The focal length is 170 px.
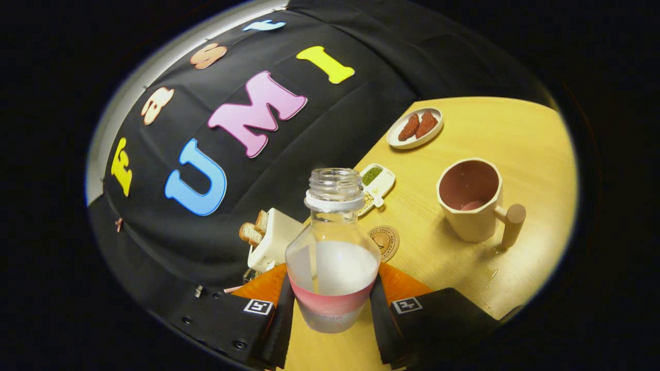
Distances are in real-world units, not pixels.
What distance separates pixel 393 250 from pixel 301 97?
69.3cm

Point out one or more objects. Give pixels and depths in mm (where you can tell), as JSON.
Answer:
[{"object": "uncapped clear bottle", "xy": [332, 257]}, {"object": "round brown coaster", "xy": [385, 241], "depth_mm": 291}, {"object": "white toaster", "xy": [272, 239], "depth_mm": 305}, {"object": "wooden table", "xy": [515, 134]}, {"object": "beige cup", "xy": [473, 198], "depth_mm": 193}, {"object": "small white dish", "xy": [376, 185], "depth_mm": 438}]

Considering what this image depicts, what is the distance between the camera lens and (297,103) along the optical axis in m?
0.586

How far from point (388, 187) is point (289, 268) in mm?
346

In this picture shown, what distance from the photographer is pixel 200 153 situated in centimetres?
50.9

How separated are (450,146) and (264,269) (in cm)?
54.8

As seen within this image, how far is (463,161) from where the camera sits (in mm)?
167

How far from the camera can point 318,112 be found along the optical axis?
62.1 centimetres

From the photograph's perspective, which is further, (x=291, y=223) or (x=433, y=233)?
(x=291, y=223)

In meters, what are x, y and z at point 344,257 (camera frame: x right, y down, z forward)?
(0.005, 0.043, 0.089)

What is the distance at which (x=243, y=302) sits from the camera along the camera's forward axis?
6.1cm

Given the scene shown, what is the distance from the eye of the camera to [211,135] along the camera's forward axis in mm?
509

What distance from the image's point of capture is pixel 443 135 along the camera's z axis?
0.378 metres

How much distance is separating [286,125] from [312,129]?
10.7cm

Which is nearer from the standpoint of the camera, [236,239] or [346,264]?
[346,264]

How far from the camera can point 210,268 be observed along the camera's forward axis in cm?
58.6

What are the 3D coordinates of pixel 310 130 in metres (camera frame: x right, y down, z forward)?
(-0.097, -0.283, 0.628)

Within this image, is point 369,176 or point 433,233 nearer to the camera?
point 433,233
